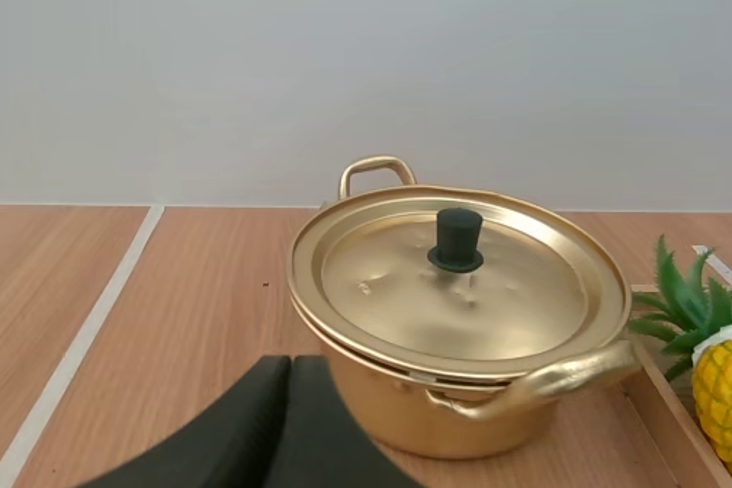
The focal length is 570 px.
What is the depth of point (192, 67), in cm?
43.7
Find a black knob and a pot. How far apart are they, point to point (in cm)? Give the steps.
Black knob: at (455, 254), depth ≈ 27.7 cm
Pot: at (462, 307), depth ≈ 25.8 cm
Offset in the image plane ≈ 2.3 cm
Depth offset = 27.7 − 25.8 = 1.9 cm
Distance = √(offset in the image plane² + depth offset²) = √(2.3² + 1.9²) = 3.0 cm
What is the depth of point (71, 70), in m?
0.437
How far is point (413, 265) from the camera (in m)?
0.283
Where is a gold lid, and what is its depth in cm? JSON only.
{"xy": [545, 299], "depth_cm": 26.6}
